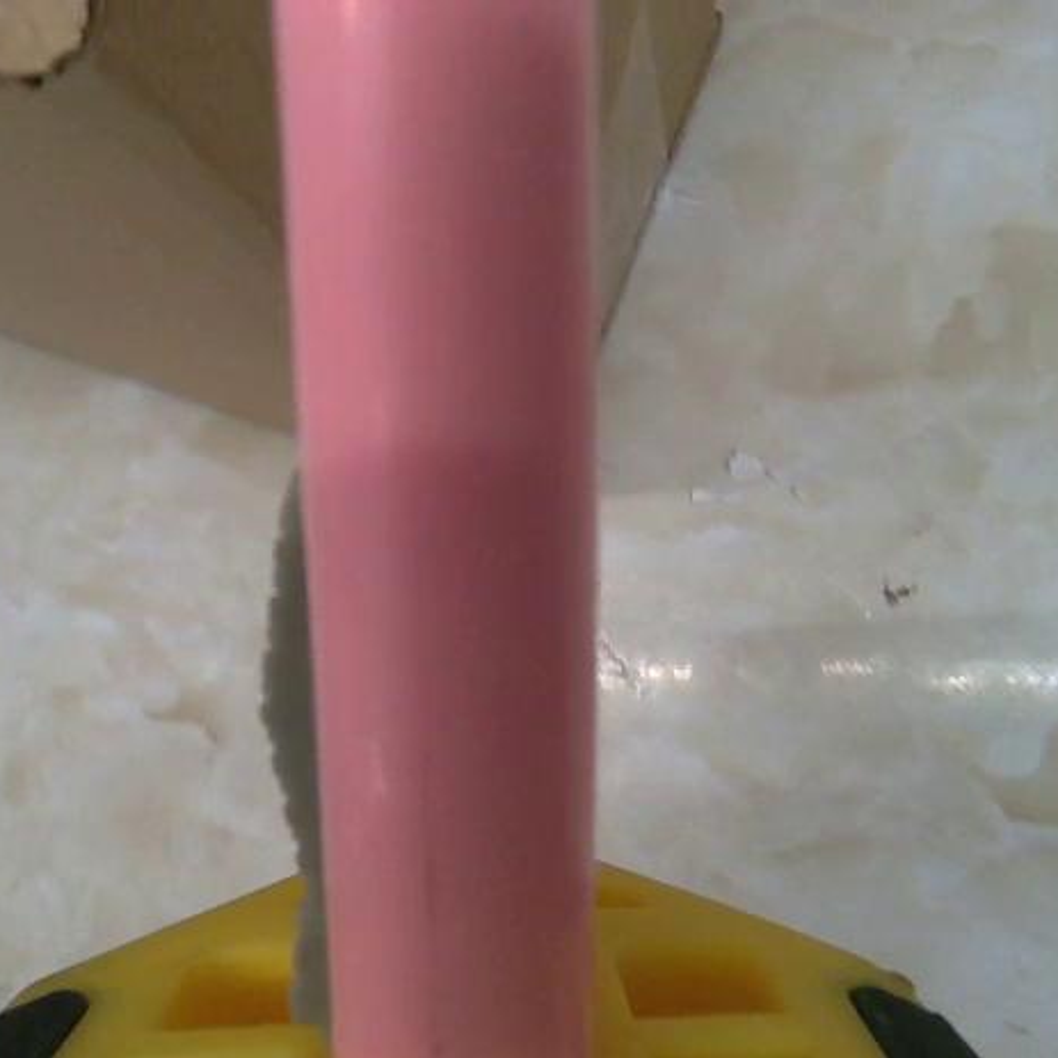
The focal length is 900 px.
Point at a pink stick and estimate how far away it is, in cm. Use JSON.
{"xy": [437, 115], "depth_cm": 4.2}
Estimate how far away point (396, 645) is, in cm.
4.6
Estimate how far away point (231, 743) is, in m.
0.242
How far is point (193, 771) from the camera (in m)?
0.245
